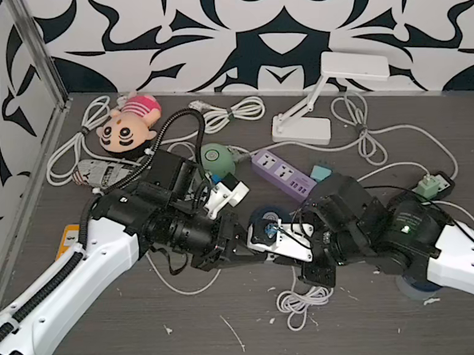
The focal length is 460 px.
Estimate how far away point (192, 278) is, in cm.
90.6
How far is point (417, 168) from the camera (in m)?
0.917
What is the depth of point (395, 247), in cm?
52.8
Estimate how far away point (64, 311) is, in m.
0.460
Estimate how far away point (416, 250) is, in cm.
51.1
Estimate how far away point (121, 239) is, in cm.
53.4
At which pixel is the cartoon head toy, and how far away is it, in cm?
(133, 118), 106.8 cm
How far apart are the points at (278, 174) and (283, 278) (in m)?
0.231
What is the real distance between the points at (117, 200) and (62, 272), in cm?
12.1
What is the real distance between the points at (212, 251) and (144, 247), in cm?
11.2
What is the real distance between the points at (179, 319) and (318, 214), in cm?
43.6
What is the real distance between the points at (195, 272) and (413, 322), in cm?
42.4
